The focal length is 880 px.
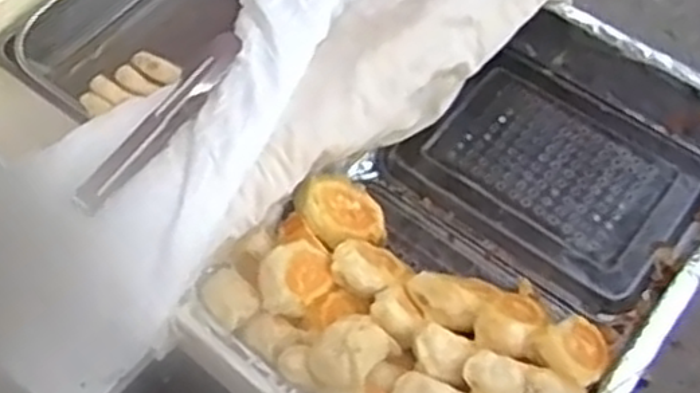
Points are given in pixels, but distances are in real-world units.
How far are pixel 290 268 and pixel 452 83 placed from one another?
296mm

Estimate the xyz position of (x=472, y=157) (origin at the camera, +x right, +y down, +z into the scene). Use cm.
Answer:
(14.2, -4.5, 102.8)

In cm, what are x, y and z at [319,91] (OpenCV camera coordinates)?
(-3.2, -10.8, 90.7)

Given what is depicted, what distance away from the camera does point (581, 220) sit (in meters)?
0.98

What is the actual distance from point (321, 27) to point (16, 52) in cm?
36.2

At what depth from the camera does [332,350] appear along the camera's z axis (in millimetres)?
779

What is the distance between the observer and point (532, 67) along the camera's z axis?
1108 millimetres

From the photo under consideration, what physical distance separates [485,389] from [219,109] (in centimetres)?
37.2

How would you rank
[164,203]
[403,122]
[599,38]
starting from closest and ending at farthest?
[164,203] → [403,122] → [599,38]

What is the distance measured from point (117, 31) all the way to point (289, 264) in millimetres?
473

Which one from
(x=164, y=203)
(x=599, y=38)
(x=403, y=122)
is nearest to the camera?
(x=164, y=203)

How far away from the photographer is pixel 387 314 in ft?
2.75

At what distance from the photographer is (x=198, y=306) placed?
0.84 m

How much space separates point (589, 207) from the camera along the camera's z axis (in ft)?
3.26

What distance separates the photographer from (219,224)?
32.68 inches

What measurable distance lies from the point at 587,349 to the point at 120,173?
0.48m

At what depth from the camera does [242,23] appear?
96.5 cm

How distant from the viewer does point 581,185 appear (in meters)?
1.01

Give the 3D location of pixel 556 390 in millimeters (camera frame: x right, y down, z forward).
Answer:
(187, 176, 799)

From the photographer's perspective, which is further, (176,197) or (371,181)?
(371,181)

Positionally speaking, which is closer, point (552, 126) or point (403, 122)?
point (403, 122)

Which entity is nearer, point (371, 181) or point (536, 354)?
point (536, 354)

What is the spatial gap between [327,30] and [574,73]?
32.9cm
